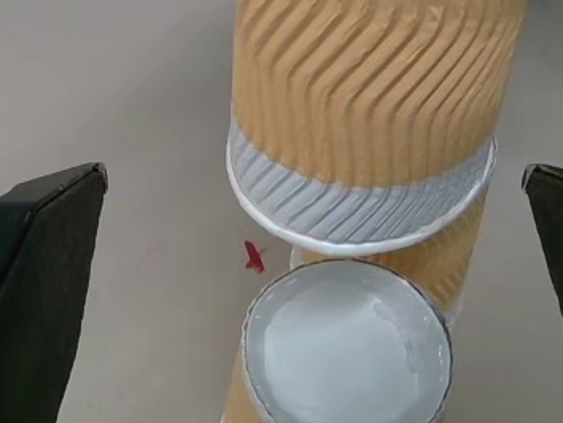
Prompt: In this image, is pixel [371, 7] over 20 cm away from the camera?
Response: Nope.

Prompt: Between pixel [388, 226] and pixel [51, 145], which is nearer the lens? Answer in a sentence.
Response: Pixel [388, 226] is nearer.

Prompt: Range to pixel [35, 153]? A rough figure will do. Tell me briefly.
Response: Roughly 29 cm.

Prompt: Are the camera and pixel [361, 369] less than 6.8 cm apart?
Response: Nope.

Prompt: does pixel [334, 174] exceed 26 cm in distance from the camera
Response: Nope.

